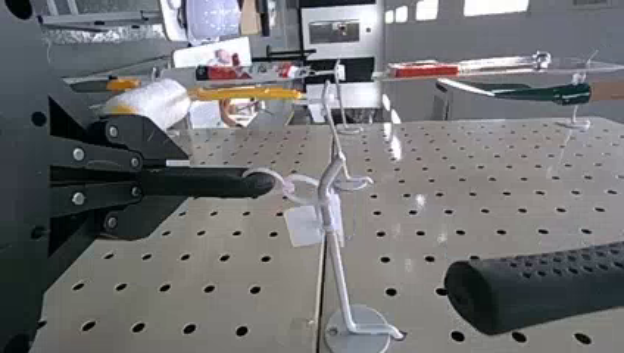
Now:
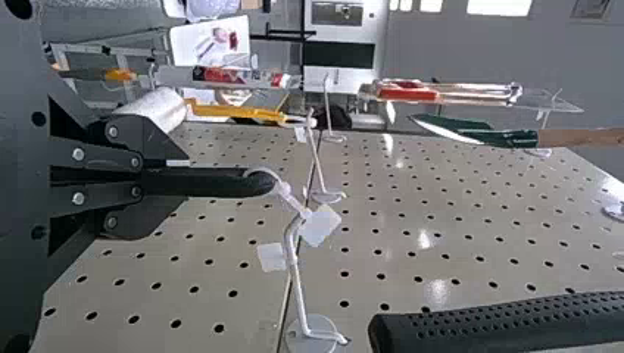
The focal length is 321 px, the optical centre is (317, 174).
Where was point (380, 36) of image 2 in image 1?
[378, 49]
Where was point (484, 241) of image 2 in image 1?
[543, 213]
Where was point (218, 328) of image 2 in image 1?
[241, 331]
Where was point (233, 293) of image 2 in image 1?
[255, 289]
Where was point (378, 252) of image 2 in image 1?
[421, 233]
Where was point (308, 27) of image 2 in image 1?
[307, 46]
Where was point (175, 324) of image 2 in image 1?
[189, 329]
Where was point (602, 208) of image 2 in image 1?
out of view
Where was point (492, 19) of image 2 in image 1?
[491, 18]
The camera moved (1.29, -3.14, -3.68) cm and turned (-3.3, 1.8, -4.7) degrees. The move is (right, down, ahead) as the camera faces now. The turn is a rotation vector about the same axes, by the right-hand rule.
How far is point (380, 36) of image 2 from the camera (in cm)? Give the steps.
Match in image 1: (378, 49)
Lens distortion: small
With the camera's turn undone = (378, 49) rotated by (3.3, -1.8, 4.7) degrees = (380, 33)
Parallax in y = 33 − 36 = -3 px, too small to triangulate
Depth by eye ≈ 521.3 cm
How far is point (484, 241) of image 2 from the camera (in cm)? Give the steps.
Match in image 1: (543, 213)
Lens distortion: small
With the camera's turn undone = (543, 213) rotated by (3.3, -1.8, 4.7) degrees = (524, 211)
Parallax in x = 524 − 484 = 40 px
Pixels from centre = 524 − 317 = 207 px
Depth = (focal length × move right − pixels from centre × move ahead) / parallax = (321 × 1.29 − 207 × (-3.68)) / 40 = (414.09 − (-761.76)) / 40 = 1175.85 / 40 = 29.4 cm
